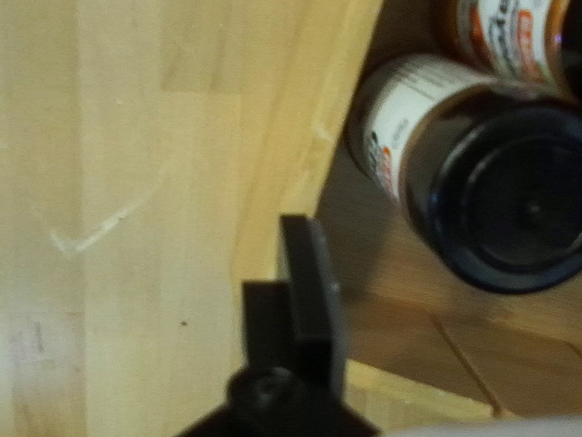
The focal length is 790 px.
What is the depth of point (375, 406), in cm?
32.5
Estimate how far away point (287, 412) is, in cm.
11.0
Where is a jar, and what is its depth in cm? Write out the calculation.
Pixel: (495, 163)
Edges: (446, 265), (515, 83)
Apparent size = sqrt((515 - 446)^2 + (265 - 83)^2) = 195 px
Actual size: about 4.2 cm
Depth = focal length * actual size / apparent size = 790 * 4.2 / 195 = 17.0 cm
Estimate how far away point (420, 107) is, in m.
0.19
